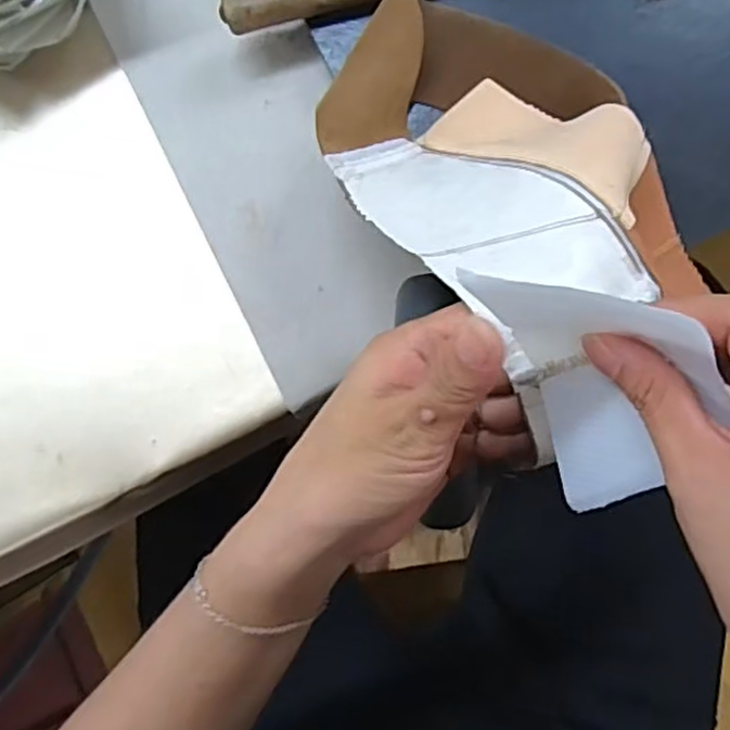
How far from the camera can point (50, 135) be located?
1.425 ft

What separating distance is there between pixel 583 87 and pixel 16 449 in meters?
0.363

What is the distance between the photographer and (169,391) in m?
0.418

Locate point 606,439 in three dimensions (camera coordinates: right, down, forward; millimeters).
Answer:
(89, 27, 272)

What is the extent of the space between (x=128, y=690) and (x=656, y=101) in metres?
0.374

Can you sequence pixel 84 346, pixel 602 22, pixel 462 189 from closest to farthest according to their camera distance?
pixel 462 189, pixel 602 22, pixel 84 346

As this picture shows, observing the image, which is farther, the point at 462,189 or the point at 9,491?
the point at 9,491

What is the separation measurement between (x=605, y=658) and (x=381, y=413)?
1.042 ft

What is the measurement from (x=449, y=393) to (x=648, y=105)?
0.240 meters

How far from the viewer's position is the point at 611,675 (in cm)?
47.4

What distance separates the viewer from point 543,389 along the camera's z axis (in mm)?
271

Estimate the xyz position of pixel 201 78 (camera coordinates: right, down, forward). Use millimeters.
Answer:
(-97, -170, 420)

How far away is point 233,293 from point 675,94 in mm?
265

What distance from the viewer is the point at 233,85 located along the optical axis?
420 millimetres

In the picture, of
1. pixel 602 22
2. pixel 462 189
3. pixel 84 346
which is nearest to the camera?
pixel 462 189

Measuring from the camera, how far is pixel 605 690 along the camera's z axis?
0.473 meters

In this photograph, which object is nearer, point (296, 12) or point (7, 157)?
point (296, 12)

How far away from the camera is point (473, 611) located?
557mm

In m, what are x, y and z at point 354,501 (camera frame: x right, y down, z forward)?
(-0.004, 0.046, 0.254)

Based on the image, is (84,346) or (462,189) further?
(84,346)

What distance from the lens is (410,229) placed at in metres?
0.307

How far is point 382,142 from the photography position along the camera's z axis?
37.2 cm

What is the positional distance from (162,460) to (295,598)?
166mm
